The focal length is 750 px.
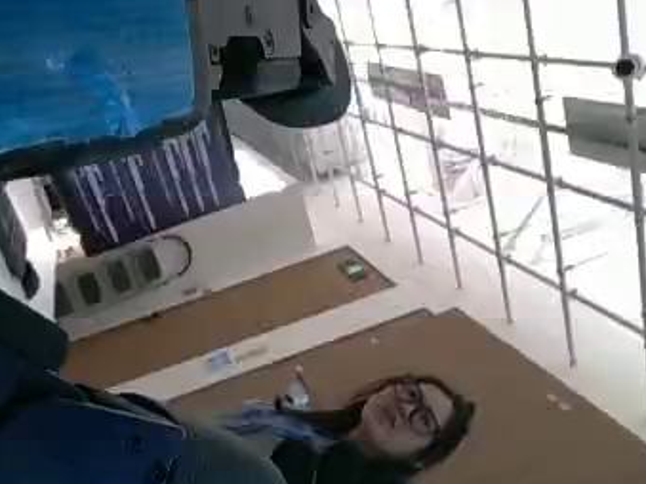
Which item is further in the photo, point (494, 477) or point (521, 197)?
point (521, 197)

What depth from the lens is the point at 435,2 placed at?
401.3cm

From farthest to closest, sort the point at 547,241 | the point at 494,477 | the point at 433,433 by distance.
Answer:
the point at 547,241, the point at 494,477, the point at 433,433

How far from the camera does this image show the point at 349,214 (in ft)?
17.063

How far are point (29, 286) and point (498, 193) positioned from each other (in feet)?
9.824

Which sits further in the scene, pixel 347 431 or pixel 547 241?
pixel 547 241

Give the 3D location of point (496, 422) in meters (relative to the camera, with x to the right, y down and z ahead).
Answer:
(0.618, 0.653, 2.805)

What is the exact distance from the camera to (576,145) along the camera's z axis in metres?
3.326

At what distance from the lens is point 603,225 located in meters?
3.297

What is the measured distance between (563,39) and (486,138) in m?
0.728

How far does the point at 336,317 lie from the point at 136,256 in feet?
4.686

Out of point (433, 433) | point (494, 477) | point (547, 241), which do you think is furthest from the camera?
point (547, 241)

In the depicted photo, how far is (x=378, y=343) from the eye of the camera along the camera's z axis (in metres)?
3.515

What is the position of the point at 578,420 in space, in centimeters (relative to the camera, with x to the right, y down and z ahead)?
(87.5, 62.1, 272.9)

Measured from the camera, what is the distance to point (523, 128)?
363.3 centimetres

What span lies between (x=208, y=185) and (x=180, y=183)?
0.053 m

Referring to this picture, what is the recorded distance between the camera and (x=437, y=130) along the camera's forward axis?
14.049 feet

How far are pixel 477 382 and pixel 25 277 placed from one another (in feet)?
7.150

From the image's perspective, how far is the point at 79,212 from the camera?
1383mm

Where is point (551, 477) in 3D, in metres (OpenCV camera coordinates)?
(0.717, 0.749, 2.477)

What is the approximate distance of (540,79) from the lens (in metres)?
3.422

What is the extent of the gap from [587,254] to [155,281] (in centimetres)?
245.3
